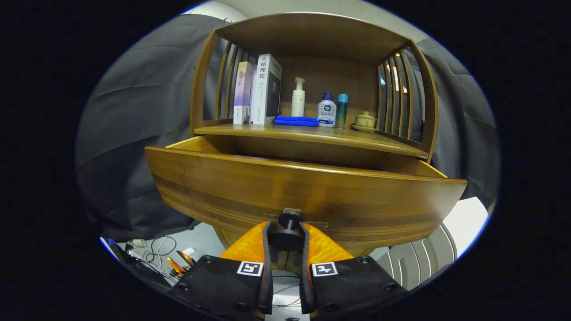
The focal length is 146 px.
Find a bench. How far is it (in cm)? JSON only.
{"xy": [312, 134], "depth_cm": 25.3}
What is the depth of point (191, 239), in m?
0.733
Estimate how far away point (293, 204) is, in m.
0.140
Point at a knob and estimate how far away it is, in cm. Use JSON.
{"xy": [289, 219], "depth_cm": 13.2}
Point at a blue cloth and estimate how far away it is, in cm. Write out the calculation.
Position in the image: (296, 120)
Edges: (274, 119), (320, 122)
Apparent size = √((320 − 274)² + (122 − 119)²) = 46 px
Physical size ≈ 13.4 cm
Distance = focal length × physical size ÷ apparent size = 146 × 13.4 ÷ 46 = 42.5 cm
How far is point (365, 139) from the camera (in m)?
0.253
